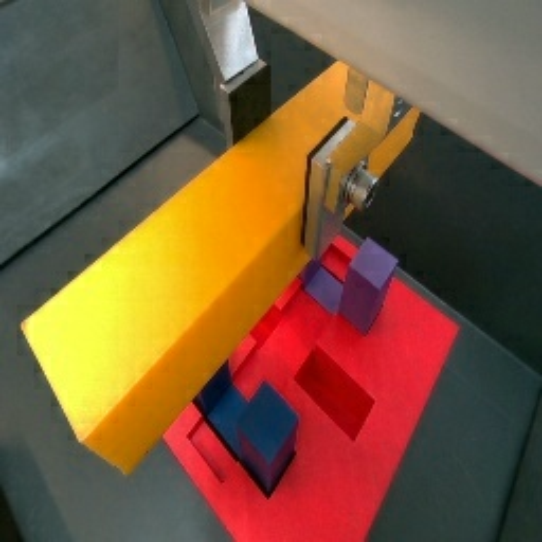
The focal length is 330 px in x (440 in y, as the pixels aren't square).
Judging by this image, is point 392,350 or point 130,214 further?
point 130,214

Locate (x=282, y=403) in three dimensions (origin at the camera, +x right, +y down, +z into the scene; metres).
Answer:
(0.012, 0.066, 0.217)

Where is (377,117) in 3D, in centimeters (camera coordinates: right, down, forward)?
(3.5, -3.6, 10.2)

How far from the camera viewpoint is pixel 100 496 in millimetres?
291

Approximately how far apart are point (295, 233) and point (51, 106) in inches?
18.12

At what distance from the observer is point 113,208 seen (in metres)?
0.458

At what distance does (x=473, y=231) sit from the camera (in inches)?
12.64

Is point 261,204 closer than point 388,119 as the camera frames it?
No

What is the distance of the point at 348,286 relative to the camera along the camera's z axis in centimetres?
28.6

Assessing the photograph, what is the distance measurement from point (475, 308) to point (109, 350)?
379mm

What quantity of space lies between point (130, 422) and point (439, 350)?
27.9cm

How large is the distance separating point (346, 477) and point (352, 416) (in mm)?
69

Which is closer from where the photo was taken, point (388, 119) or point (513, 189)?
point (388, 119)

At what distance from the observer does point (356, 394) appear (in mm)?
291

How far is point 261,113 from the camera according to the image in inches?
5.51

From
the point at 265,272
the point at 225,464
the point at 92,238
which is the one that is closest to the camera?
the point at 265,272

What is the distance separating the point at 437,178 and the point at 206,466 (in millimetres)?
288

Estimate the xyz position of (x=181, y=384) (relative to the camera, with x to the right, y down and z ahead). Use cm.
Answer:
(-2.8, 2.8, 10.9)

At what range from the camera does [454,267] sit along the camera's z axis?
352 mm

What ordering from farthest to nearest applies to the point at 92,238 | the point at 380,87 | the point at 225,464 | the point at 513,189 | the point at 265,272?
the point at 92,238 > the point at 513,189 > the point at 225,464 > the point at 265,272 > the point at 380,87

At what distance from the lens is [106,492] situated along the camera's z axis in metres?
0.293

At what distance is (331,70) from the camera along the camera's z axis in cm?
16.2

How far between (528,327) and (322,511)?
0.833ft
